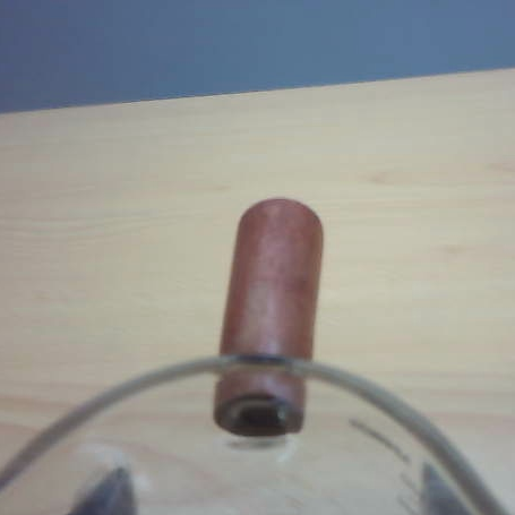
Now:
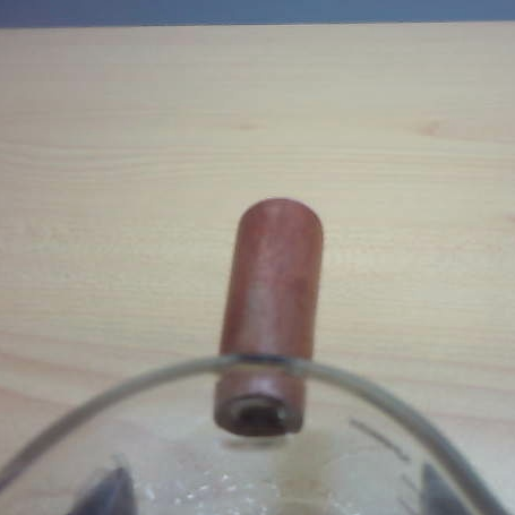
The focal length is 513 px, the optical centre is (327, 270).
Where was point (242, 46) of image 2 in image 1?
[218, 118]
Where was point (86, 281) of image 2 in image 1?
[90, 334]
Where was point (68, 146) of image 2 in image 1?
[64, 218]
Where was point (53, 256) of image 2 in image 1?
[58, 315]
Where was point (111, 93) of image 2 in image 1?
[100, 168]
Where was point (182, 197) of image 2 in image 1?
[171, 254]
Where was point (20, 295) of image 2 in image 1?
[31, 352]
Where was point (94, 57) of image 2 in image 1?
[82, 136]
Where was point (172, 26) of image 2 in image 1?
[153, 104]
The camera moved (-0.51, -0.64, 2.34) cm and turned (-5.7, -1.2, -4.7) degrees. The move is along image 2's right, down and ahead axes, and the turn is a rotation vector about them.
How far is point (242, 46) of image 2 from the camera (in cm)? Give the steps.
Match in image 1: (218, 118)
Lens distortion: small
With the camera's turn undone = (218, 118) rotated by (5.7, 1.2, 4.7) degrees = (241, 53)
Parallax in y = 53 - 46 = 7 px, too small to triangulate
Depth ≈ 36.8 cm
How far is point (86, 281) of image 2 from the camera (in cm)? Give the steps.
Match in image 1: (90, 334)
Lens distortion: small
With the camera's turn undone = (90, 334) rotated by (5.7, 1.2, 4.7) degrees = (102, 263)
Parallax in y = 263 - 281 = -18 px
Pixels from centre = 263 - 270 = -7 px
Depth = (focal length · move down - pixels from centre · move ahead) / parallax = (513 · (-0.64) - (-7) · 2.34) / (-18) = (-328.32 - (-16.38)) / (-18) = -311.94 / (-18) = 17.3 cm
